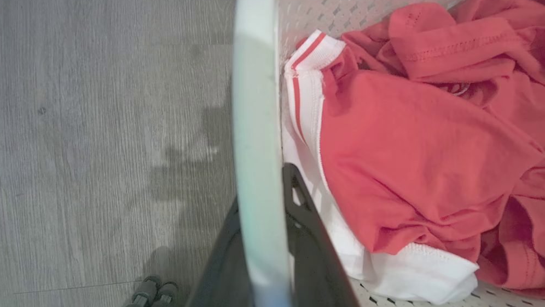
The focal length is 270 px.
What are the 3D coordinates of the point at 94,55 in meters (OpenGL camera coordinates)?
(-0.232, 0.128, -0.343)

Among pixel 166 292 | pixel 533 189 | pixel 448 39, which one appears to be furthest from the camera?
pixel 166 292

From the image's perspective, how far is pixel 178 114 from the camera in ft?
1.175

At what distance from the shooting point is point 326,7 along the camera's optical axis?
0.147 metres

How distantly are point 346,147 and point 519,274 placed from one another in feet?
0.463

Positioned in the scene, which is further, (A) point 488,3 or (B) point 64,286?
(B) point 64,286

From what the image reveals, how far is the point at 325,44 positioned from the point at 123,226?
0.344 m

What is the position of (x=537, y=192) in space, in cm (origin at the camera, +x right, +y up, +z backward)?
(19.1, -2.8, -18.2)

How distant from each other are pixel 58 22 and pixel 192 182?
27.2cm

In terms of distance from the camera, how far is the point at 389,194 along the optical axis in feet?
0.527

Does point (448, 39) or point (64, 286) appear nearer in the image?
point (448, 39)

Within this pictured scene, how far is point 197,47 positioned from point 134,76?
3.52 inches

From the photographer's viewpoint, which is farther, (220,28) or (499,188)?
(220,28)

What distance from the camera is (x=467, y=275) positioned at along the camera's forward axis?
0.541 feet

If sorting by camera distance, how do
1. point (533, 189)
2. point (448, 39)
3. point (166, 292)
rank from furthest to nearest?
1. point (166, 292)
2. point (533, 189)
3. point (448, 39)

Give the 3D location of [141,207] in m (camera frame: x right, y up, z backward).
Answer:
(-0.173, -0.071, -0.361)

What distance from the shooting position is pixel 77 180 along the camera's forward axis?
0.351 metres

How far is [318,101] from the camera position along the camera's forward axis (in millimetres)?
144

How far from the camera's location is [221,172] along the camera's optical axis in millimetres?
371

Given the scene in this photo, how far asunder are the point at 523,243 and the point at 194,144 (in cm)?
34.1

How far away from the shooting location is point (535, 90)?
154 millimetres

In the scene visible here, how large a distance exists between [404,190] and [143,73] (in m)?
0.340

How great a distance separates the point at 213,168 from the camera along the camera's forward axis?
1.212ft
